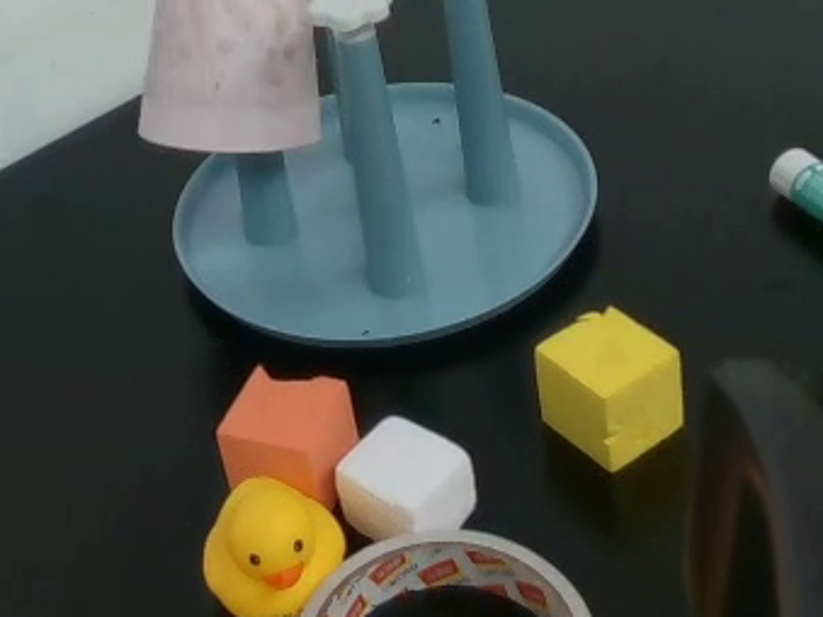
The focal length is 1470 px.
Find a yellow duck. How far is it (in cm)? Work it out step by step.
Location: (275, 542)
Edge pixels: (224, 607), (309, 498)
Apparent size = sqrt((309 - 224)^2 + (607 - 498)^2) = 138 px
Real size: about 4.4 cm
Depth = focal length * real size / apparent size = 1470 * 4.4 / 138 = 46.9 cm
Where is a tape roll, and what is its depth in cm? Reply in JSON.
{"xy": [416, 562], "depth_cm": 48.1}
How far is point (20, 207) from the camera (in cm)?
75.6
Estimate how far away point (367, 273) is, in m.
0.624
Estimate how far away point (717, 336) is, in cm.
56.9
